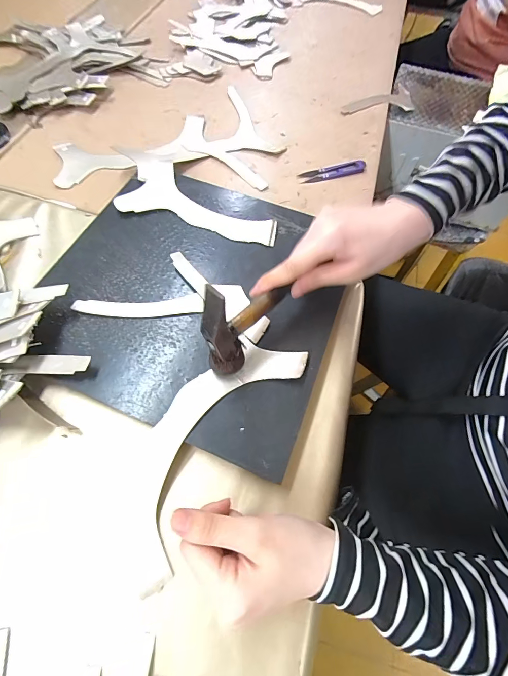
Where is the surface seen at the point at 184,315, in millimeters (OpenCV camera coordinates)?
(-70, -22, 331)

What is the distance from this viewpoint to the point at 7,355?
0.28 metres

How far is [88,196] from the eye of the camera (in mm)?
436

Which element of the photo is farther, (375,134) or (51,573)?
(375,134)

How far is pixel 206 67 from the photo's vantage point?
0.59 m

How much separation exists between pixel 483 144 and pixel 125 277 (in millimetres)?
365

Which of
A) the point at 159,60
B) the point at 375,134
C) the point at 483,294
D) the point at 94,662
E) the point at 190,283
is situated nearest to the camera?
the point at 94,662

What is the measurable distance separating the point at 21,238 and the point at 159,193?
172mm

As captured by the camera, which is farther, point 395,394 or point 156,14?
point 156,14

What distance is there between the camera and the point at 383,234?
27.9 cm

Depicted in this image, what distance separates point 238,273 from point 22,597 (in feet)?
1.07

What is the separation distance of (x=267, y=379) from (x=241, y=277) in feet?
0.40

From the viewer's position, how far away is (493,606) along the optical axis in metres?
0.23

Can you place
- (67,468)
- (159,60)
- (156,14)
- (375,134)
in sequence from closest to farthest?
(67,468) < (375,134) < (159,60) < (156,14)

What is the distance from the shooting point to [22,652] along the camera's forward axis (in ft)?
0.75

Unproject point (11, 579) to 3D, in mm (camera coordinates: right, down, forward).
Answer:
(-184, 183, 247)

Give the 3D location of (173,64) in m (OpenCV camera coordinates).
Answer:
(-0.146, -0.493, 0.589)

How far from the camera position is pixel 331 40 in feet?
2.13

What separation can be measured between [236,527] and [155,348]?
6.82 inches

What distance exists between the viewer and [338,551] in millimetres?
222

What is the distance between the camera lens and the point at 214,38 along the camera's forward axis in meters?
0.63

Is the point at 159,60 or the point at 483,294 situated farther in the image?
the point at 483,294

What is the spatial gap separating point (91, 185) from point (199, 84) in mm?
298
